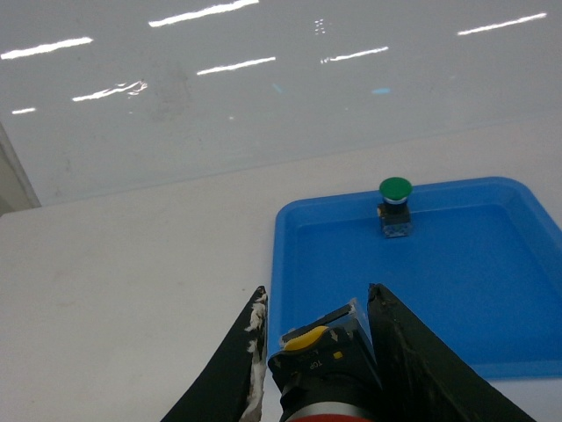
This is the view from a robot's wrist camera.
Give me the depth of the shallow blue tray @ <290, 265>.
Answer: 44.5 cm
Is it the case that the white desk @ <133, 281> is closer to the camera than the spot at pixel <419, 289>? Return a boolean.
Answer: false
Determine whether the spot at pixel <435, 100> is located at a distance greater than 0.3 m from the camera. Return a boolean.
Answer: true
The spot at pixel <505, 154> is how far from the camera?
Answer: 54.9 cm
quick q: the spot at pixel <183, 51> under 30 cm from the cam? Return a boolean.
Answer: false
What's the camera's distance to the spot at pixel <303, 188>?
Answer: 57.9 cm
